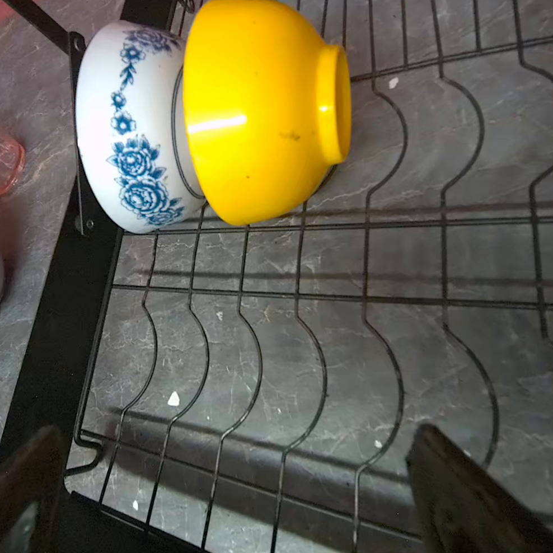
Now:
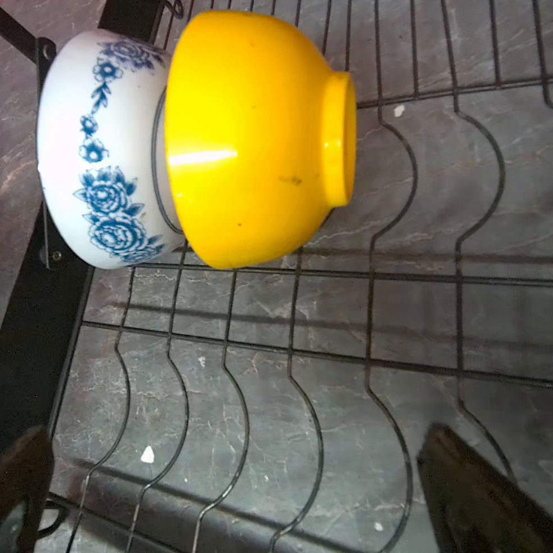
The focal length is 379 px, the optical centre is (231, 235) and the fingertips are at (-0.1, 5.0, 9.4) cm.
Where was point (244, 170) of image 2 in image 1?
[252, 131]
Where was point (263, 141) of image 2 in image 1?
[266, 104]
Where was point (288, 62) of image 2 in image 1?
[286, 36]
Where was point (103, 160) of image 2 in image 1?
[131, 130]
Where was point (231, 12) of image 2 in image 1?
out of view
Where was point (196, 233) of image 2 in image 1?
[212, 187]
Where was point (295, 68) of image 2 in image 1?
[293, 42]
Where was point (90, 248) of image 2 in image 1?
[121, 209]
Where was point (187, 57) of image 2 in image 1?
[200, 37]
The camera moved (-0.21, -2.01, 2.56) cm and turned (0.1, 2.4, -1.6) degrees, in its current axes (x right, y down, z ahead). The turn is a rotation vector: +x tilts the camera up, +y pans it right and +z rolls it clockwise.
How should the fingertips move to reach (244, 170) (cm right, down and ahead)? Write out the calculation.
Match in image 1: (252, 131)
Lens distortion: small, but non-square pixels can throw off triangulation
Estimated depth ≈ 13.5 cm
Right of the camera = (x − centre x) × depth ÷ focal length = (244 − 231) × 13.5 ÷ 379 = 0.5 cm
Down from the camera = (y − centre y) × depth ÷ focal length = (170 − 235) × 13.5 ÷ 379 = -2.3 cm
From the fingertips = (right, down, depth) − fingertips = (0.5, -2.3, 13.5) − (-0.1, 5.0, 9.4) = (0.6, -7.3, 4.1) cm
Between the fingers? no
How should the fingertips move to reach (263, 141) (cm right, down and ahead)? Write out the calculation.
Match in image 1: (266, 104)
Lens distortion: small, but non-square pixels can throw off triangulation
Estimated depth ≈ 13.3 cm
Right of the camera ≈ 1.1 cm
Down from the camera ≈ -3.1 cm
From the fingertips = (right, down, depth) − fingertips = (1.1, -3.1, 13.3) − (-0.1, 5.0, 9.4) = (1.2, -8.1, 3.9) cm
Between the fingers? no
